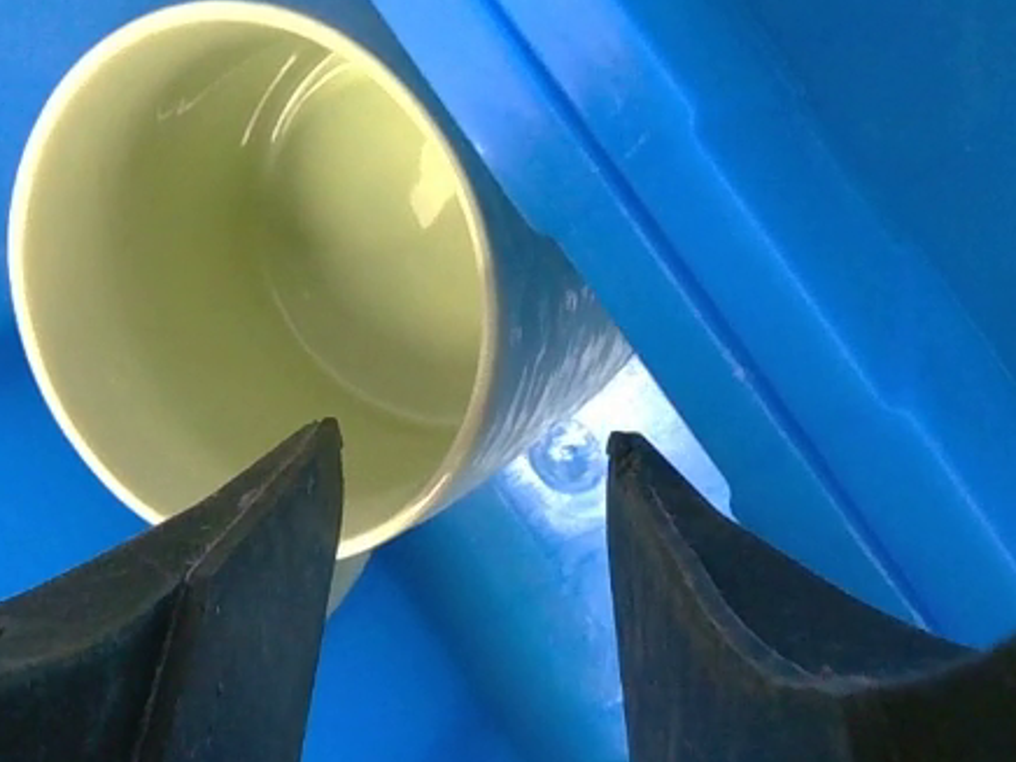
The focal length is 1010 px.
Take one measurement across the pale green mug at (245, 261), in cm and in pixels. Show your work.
Real size ≈ 8.9 cm
Edges: (82, 57), (442, 506)
Apparent size = sqrt((442 - 82)^2 + (506 - 57)^2) = 576 px
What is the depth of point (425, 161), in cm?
23.3
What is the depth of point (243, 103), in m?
0.21
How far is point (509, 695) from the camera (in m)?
0.26
